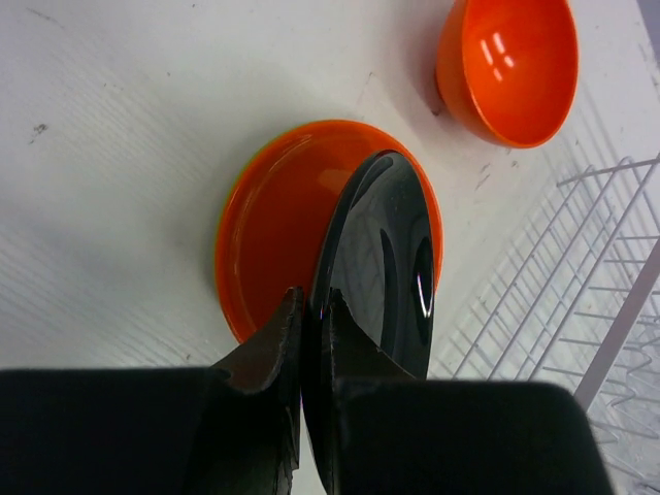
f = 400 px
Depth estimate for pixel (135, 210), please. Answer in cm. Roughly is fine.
20cm
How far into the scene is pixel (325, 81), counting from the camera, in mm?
242mm
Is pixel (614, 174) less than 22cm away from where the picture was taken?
no
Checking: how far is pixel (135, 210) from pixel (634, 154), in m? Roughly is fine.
0.49m
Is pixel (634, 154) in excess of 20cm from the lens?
yes
